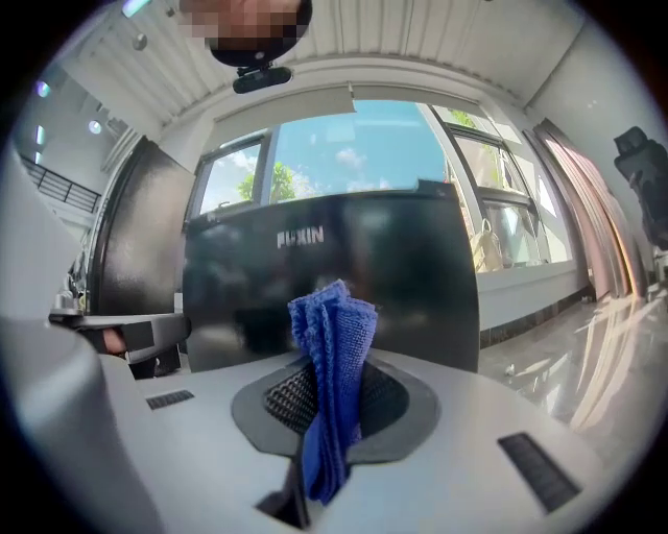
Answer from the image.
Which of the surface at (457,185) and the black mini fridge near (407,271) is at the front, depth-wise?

black mini fridge near (407,271)

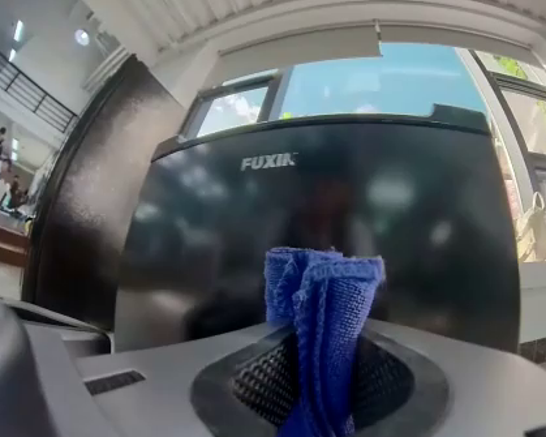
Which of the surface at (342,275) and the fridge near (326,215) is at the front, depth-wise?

surface at (342,275)

